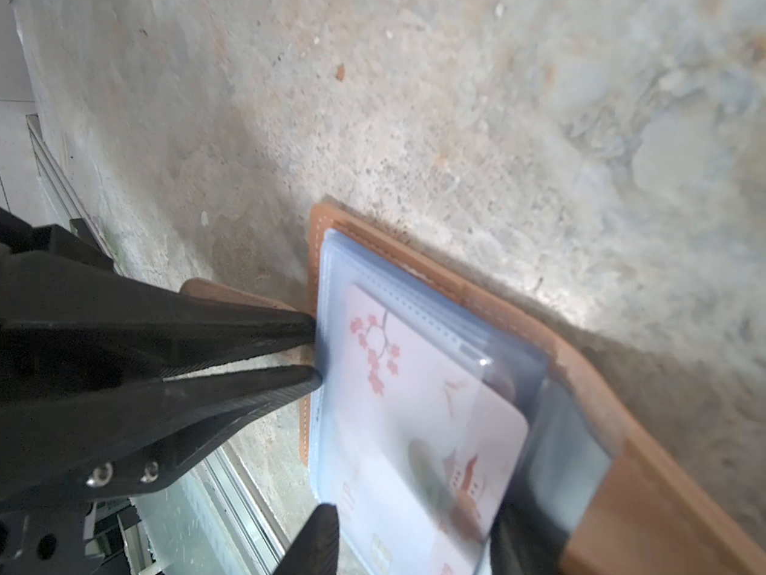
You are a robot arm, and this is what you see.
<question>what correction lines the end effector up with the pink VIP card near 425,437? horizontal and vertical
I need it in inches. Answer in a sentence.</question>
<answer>In the wrist camera view, aligning the jaws with the pink VIP card near 425,437 takes a move of 0.1 inches to the right and 0.3 inches up.</answer>
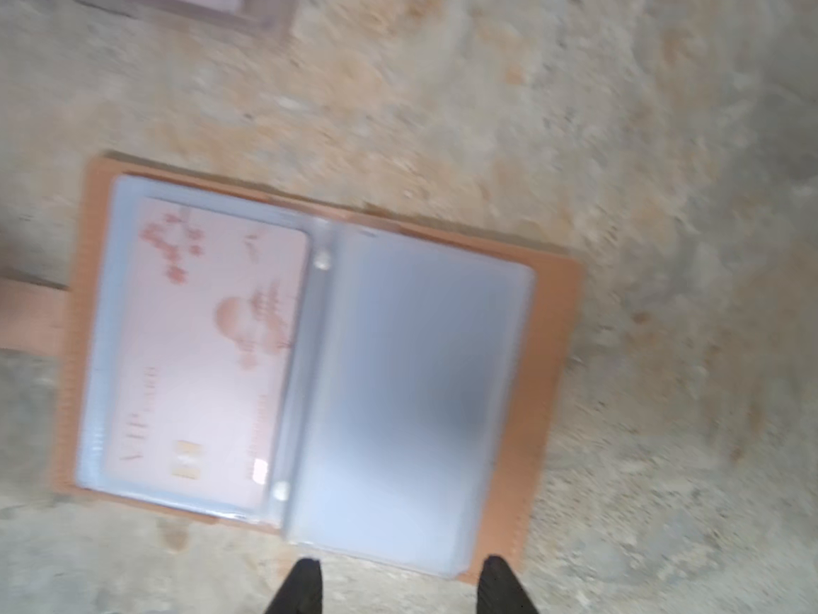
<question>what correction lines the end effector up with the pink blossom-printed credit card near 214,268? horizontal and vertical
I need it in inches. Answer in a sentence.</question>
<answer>In the wrist camera view, aligning the jaws with the pink blossom-printed credit card near 214,268 takes a move of 2.4 inches to the left and 1.1 inches up.</answer>
